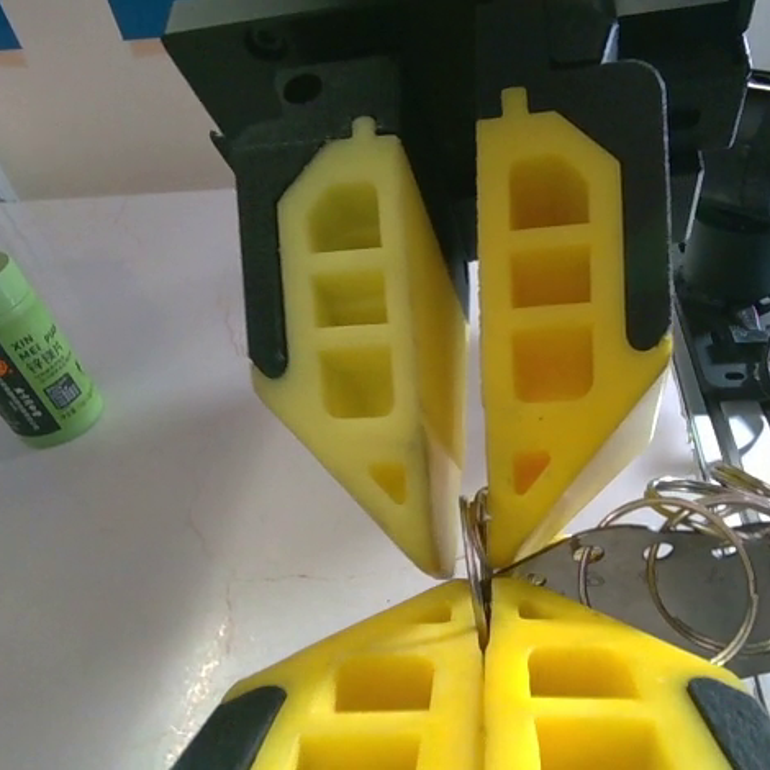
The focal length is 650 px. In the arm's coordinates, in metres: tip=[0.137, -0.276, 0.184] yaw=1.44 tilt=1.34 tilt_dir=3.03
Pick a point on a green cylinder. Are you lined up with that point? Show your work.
Green cylinder: at (10, 348)
Going straight down, the gripper lands at: (486, 615)
Gap right in the image ≈ -0.261 m
Gap up in the image ≈ 0.224 m
Image right, in the arm's axes = (cos(yaw), sin(yaw)) = (cos(1.44), sin(1.44)) = (0.130, 0.991)
Image up, in the arm's axes = (-sin(yaw), cos(yaw)) = (-0.991, 0.130)
Move = gap right × image right + gap up × image up = -0.261 × (0.130, 0.991) + 0.224 × (-0.991, 0.130) = (-0.256, -0.230) m
Target = tip + move = (0.137, -0.276) + (-0.256, -0.230) = (-0.119, -0.506) m
Distance to move = √((-0.256)² + (-0.230)²) = 0.344 m
Lined up (within 0.02 m)? 0.344 ≥ 0.02, so no
